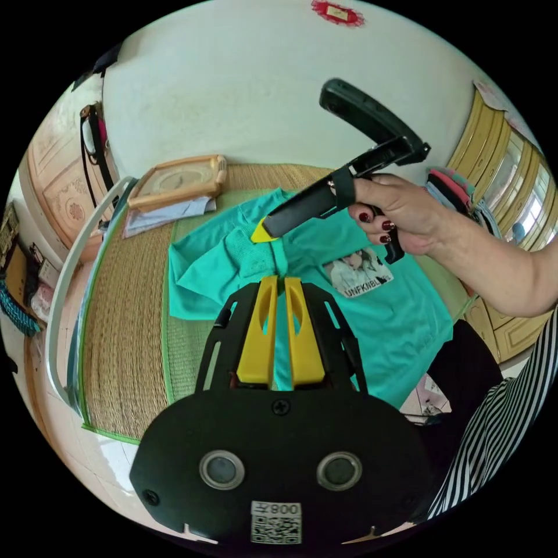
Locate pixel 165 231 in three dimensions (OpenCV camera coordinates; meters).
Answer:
(-0.430, -0.191, 0.490)

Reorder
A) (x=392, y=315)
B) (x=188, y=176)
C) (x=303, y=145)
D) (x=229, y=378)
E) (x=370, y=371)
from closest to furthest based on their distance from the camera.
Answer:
(x=229, y=378) < (x=370, y=371) < (x=392, y=315) < (x=188, y=176) < (x=303, y=145)

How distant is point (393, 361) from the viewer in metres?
0.36

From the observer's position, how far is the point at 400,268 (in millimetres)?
559

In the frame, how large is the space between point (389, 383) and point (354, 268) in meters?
0.37

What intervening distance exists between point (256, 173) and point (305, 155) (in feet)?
1.24

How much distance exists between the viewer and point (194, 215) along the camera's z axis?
1.791 ft

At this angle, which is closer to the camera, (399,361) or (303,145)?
(399,361)

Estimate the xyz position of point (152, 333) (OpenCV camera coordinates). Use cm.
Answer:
(-32.2, 12.3, 31.8)

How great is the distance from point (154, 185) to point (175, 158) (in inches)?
9.57

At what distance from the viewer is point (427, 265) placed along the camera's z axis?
0.62 m

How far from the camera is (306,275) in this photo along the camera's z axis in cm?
47.0

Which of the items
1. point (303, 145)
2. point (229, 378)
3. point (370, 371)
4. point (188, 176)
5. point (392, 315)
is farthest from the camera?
point (303, 145)

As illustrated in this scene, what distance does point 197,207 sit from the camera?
1.727 ft

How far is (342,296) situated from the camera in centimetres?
44.6

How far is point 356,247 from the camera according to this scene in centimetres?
57.5

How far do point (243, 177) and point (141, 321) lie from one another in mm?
796

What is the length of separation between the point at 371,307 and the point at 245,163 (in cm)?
103.2

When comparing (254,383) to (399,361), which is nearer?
(254,383)

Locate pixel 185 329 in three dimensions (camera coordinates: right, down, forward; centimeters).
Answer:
(-23.1, 10.7, 34.1)

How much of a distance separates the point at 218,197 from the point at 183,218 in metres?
0.18

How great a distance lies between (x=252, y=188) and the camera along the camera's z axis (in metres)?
0.69
